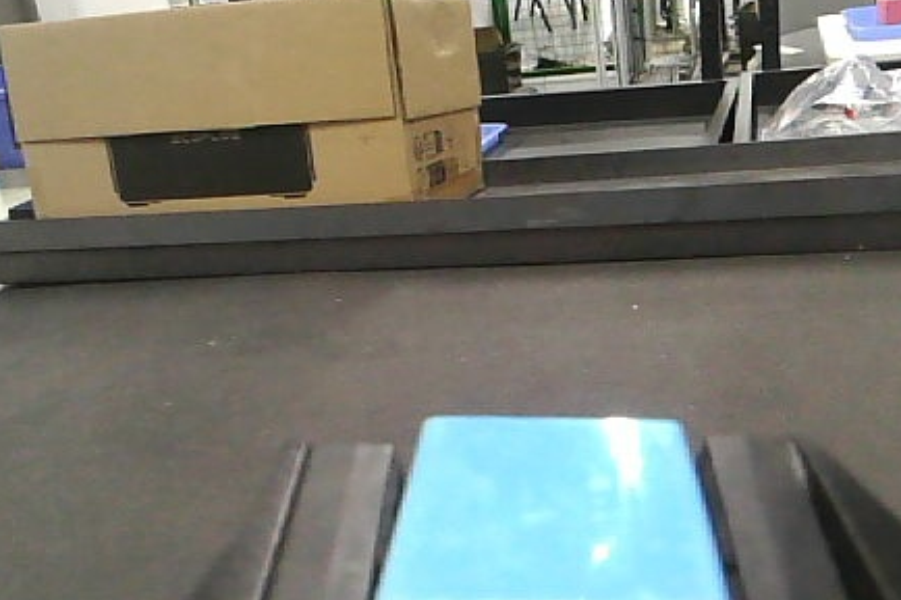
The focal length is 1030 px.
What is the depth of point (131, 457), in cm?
77.7
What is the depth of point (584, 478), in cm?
9.9
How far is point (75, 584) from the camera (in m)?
0.634
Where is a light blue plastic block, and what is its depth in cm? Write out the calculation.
Location: (549, 561)
Endpoints: (376, 591), (733, 591)
Apparent size = 733 - 376 = 357 px
True size ≈ 2.9 cm
Distance from the camera = focal length × true size / apparent size = 1030 × 2.9 / 357 = 8.4 cm
